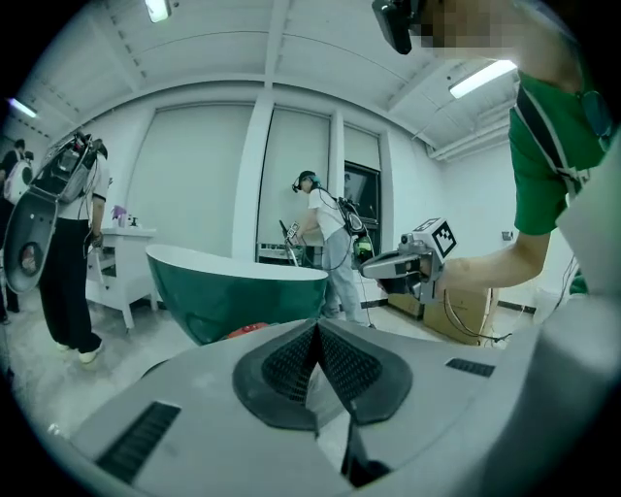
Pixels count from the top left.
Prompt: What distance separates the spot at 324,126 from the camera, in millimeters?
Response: Roughly 1713 mm.

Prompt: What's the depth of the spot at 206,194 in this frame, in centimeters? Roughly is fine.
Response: Roughly 134 cm.

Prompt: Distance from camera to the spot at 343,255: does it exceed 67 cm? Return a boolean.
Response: True

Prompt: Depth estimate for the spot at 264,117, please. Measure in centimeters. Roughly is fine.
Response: Roughly 132 cm.

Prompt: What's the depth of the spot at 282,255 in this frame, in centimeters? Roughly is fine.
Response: Roughly 165 cm.

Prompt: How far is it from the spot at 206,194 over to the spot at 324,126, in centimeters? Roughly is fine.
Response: Roughly 177 cm.

